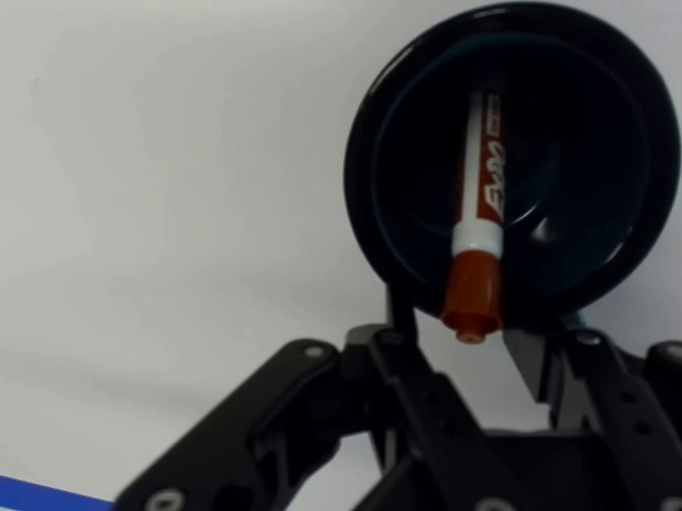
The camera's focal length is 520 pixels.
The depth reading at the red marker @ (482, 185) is 7.0 inches.
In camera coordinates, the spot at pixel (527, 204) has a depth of 9.4 inches.
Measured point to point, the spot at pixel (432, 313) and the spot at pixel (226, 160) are 5.3 inches apart.
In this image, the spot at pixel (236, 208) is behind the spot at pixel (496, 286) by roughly 4.0 inches.
